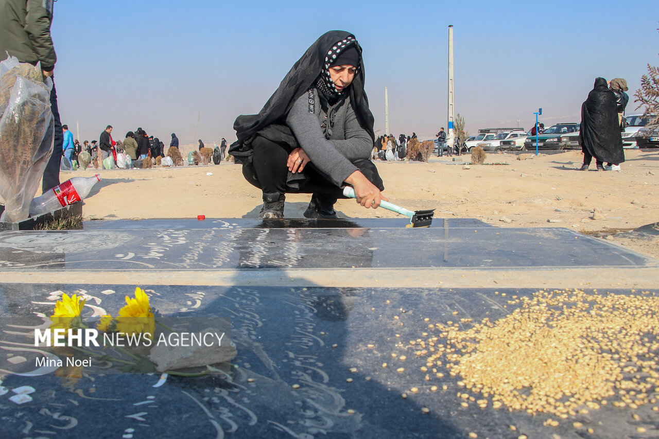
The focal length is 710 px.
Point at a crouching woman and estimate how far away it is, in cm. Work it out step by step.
Location: (313, 133)
Edges: (282, 217), (344, 32)
Size in pixels = √((344 − 282)² + (217 − 32)²) = 195 px
Physical size ≈ 88.0 cm
Depth = focal length × physical size / size in pixels = 710 × 88.0 / 195 = 320.4 cm
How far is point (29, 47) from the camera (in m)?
3.672
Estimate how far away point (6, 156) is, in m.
2.977
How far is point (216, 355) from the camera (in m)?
1.687
